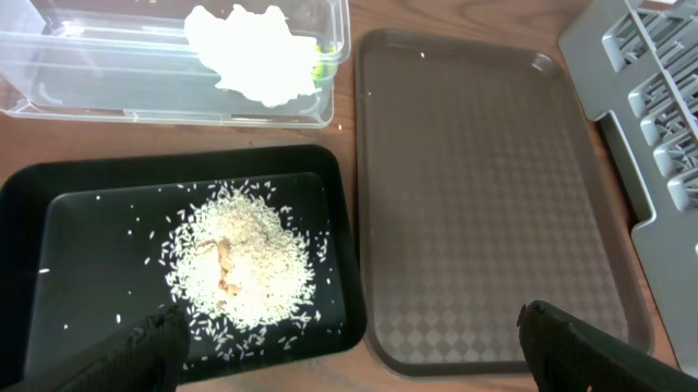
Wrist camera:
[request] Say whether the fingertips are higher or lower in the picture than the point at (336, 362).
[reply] higher
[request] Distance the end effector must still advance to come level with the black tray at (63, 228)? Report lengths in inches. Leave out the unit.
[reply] 7.5
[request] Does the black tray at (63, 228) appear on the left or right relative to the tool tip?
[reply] left
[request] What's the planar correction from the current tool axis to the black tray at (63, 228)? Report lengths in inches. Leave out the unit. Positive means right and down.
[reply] (-9.8, 3.4)
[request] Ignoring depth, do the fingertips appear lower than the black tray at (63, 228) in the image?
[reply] yes
